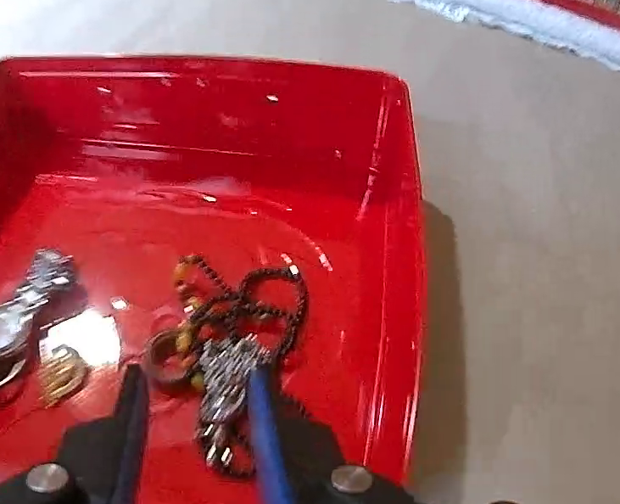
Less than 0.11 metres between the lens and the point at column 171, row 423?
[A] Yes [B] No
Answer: B
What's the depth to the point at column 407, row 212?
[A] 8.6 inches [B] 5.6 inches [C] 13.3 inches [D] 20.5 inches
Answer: A
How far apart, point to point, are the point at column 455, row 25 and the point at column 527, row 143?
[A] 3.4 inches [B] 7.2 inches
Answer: B
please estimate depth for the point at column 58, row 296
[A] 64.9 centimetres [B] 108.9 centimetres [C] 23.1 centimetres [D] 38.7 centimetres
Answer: C
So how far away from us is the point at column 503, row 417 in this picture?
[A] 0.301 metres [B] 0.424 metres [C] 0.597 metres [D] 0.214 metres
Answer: D
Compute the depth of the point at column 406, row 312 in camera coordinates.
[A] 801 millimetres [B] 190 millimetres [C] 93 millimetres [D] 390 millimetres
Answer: B
